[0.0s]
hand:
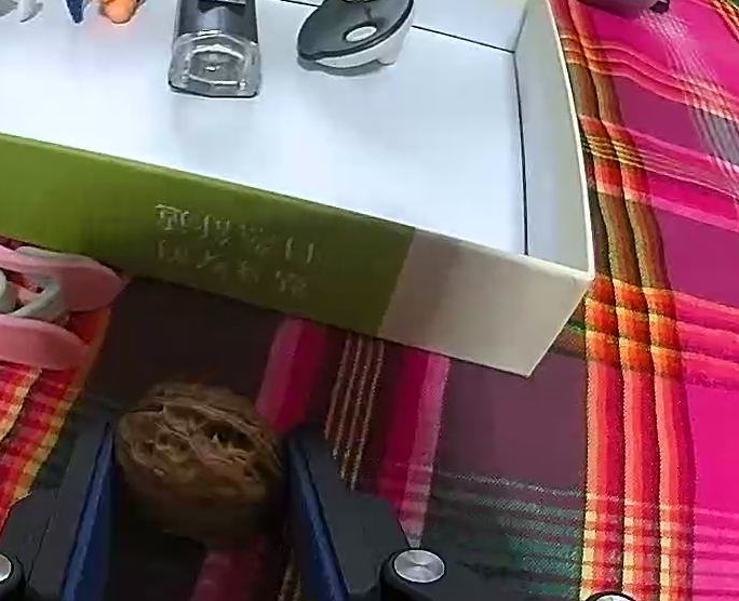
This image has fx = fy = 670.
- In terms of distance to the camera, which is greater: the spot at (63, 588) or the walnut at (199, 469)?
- The walnut at (199, 469)
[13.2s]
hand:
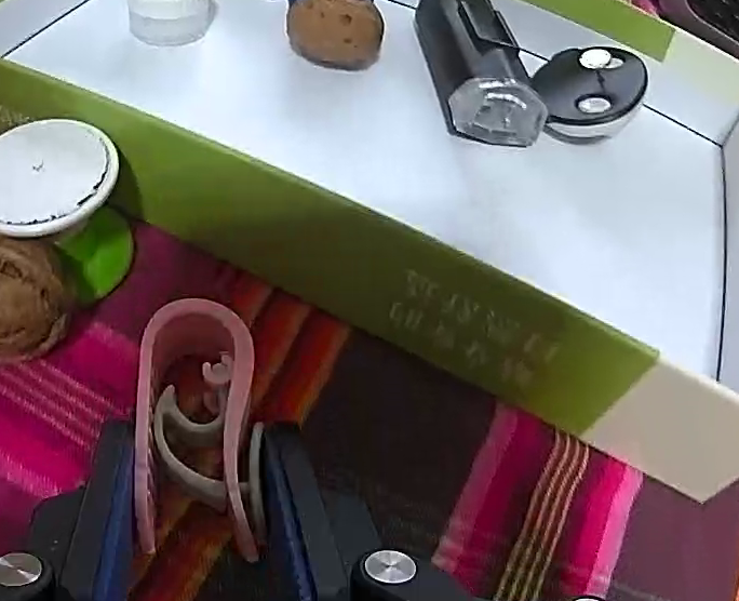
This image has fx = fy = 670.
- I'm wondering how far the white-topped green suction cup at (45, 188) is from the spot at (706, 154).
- 21.6 cm
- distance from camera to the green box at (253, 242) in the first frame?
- 13.1 cm
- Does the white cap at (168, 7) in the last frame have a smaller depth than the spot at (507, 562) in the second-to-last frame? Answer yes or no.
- No
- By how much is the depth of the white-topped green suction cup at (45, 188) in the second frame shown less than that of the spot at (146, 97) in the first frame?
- 6.8 cm
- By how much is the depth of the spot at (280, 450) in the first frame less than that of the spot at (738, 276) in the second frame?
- 6.0 cm
